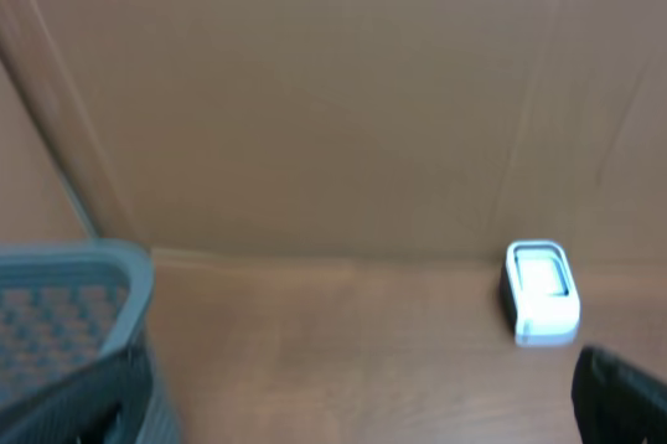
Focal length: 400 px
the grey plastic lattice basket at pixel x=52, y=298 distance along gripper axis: 23.1 centimetres
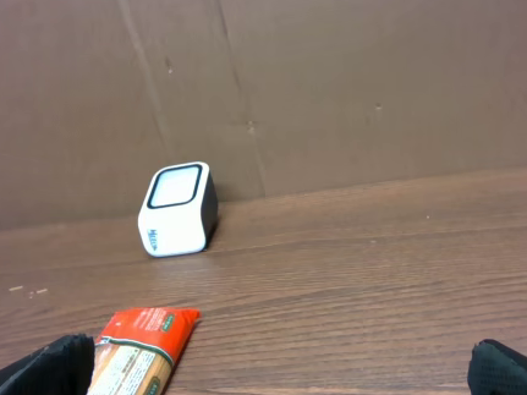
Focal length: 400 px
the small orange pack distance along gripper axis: 19.7 centimetres
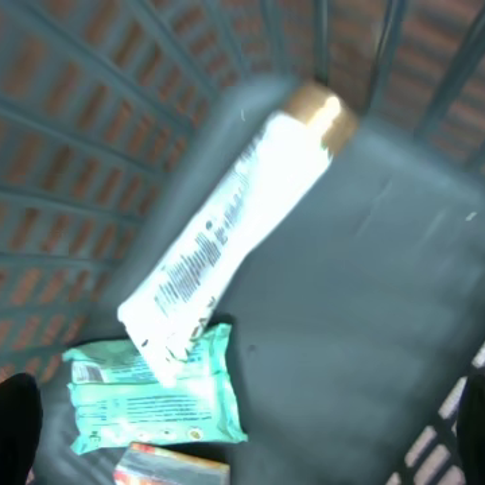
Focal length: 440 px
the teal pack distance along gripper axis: 15.4 centimetres
